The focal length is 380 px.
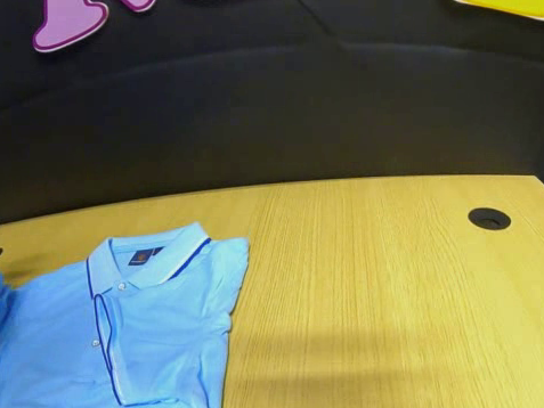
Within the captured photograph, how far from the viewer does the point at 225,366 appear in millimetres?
264

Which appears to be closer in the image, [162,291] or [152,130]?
[162,291]

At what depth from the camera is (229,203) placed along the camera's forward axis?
553 millimetres

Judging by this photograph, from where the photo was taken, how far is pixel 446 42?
38.2 cm

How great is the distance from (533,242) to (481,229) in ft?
0.215

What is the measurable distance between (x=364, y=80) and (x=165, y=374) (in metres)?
0.428

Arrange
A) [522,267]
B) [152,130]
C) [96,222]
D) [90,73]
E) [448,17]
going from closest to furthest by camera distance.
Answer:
1. [522,267]
2. [448,17]
3. [90,73]
4. [152,130]
5. [96,222]

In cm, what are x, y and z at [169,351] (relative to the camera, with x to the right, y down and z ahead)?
(-9.3, 13.6, 28.1)

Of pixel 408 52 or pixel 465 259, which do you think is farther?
pixel 408 52

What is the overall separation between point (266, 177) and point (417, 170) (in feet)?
0.768

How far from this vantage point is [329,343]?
269mm

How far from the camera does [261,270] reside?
381 mm

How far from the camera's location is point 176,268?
1.360 feet

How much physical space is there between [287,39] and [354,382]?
1.369ft

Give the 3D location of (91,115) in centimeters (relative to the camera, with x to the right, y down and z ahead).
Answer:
(-27.2, -16.0, 49.1)

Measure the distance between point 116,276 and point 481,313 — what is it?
40.9 centimetres

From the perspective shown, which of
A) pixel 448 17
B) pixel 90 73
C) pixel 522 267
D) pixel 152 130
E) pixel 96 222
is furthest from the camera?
pixel 96 222

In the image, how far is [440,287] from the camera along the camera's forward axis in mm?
303

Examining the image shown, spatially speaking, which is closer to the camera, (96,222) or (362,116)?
(362,116)

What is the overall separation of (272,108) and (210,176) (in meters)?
0.164

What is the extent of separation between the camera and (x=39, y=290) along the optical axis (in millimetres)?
430

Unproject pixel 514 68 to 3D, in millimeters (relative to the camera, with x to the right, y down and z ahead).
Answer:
(304, -226, 383)

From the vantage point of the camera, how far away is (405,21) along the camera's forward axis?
37.2 cm
